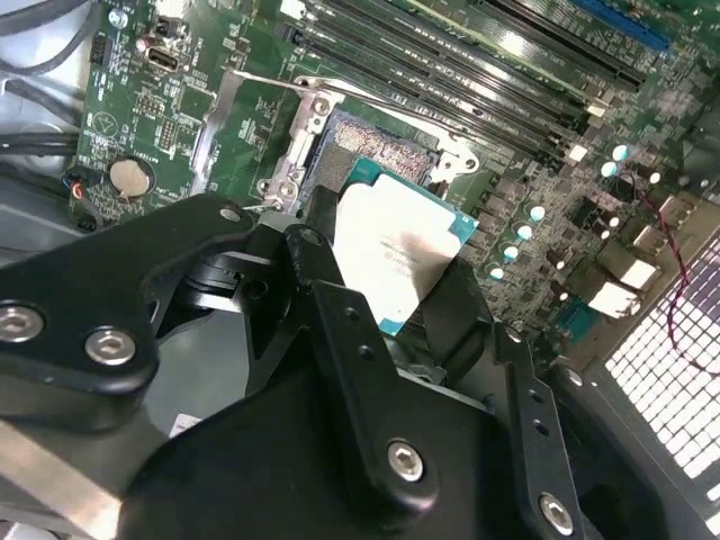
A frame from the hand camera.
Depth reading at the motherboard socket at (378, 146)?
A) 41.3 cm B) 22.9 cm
B
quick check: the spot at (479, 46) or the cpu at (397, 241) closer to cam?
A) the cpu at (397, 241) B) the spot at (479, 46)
A
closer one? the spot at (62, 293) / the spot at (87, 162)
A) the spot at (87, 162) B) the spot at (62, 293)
B
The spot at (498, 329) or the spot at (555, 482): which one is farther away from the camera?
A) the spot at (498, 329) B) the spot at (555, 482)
A
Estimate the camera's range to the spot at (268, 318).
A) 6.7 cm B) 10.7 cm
B
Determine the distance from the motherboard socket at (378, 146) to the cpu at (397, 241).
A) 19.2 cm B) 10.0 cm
B
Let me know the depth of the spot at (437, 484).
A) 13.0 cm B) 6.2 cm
B
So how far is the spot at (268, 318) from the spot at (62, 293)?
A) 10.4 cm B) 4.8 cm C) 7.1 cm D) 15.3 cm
B
